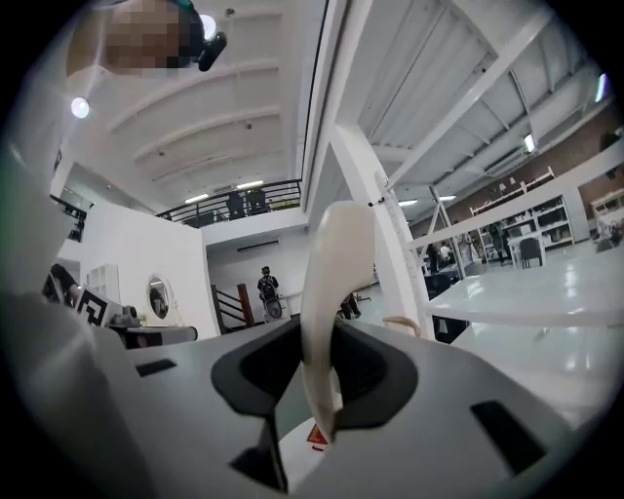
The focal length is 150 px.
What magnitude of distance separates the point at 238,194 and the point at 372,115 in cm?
377.2

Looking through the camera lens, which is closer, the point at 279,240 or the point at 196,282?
the point at 196,282

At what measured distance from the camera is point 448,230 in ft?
1.850

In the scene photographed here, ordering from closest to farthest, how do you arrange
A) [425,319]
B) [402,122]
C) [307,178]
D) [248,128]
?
1. [425,319]
2. [402,122]
3. [307,178]
4. [248,128]

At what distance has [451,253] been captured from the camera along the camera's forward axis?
431.3cm

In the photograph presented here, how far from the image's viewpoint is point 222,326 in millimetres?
1726

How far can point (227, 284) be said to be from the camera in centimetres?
398.7

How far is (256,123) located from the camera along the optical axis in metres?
3.896

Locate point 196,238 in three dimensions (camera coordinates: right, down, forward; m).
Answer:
(-1.648, -0.128, 1.722)

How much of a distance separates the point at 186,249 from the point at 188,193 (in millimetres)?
6581

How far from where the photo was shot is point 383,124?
55.94 inches

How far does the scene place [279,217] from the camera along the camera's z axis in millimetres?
3491

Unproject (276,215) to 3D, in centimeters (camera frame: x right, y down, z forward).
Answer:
(-94.4, -77.4, 349.1)

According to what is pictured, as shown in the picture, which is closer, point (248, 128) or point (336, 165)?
point (336, 165)

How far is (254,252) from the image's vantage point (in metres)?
4.307

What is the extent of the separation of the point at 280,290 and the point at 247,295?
1232mm

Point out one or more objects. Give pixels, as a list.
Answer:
- handset [331, 264]

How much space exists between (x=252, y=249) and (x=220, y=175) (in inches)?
165.55
